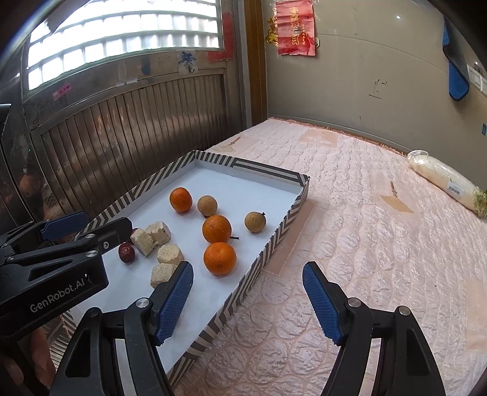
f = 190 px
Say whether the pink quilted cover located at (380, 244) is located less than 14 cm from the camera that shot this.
No
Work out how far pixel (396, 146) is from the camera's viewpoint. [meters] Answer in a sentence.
In camera coordinates, pixel (396, 146) has a depth of 0.512 m.
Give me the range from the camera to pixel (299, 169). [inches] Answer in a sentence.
Looking through the camera, pixel (299, 169) is about 13.0 in away.
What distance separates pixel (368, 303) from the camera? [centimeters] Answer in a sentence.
Pixel (368, 303) is at a depth of 14.2 cm.
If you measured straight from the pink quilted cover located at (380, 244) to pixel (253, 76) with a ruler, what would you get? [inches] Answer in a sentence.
In the real scene, the pink quilted cover located at (380, 244) and pixel (253, 76) are separated by 29.3 in, point to point.
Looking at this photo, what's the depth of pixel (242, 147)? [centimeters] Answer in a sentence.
From the viewpoint of this photo, pixel (242, 147) is 42.1 cm away.
